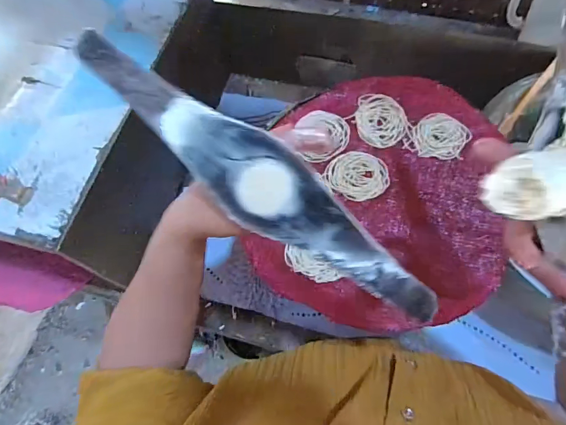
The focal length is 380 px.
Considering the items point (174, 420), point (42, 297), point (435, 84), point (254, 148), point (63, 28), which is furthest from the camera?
point (42, 297)

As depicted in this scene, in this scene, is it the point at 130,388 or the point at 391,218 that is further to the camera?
the point at 391,218

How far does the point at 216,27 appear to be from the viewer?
0.73 m

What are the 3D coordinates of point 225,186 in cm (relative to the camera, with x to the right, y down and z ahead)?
(-4.0, -1.8, 26.4)

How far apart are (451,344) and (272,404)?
40.4 centimetres

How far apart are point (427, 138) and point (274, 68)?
0.44 m

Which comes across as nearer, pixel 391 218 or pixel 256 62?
pixel 391 218

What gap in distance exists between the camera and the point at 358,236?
0.892ft

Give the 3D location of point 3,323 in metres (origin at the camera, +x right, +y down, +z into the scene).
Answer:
(-0.929, 0.370, 1.257)

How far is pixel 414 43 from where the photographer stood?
764mm

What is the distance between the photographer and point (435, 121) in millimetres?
526

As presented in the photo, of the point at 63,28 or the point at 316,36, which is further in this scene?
the point at 316,36

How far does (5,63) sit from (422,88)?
0.64 metres

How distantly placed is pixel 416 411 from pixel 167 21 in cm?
62.8

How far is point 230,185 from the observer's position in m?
0.26

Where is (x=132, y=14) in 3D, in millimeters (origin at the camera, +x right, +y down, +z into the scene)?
(-248, -326, 624)

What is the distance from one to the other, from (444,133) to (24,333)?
1.51 m

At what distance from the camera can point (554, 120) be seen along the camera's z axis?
0.799 ft

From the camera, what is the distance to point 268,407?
30.2 centimetres

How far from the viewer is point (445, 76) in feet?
2.50

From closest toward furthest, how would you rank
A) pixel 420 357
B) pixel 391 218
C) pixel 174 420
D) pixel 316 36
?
pixel 174 420
pixel 420 357
pixel 391 218
pixel 316 36

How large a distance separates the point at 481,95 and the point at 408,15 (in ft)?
0.72

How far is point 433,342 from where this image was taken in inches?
23.75
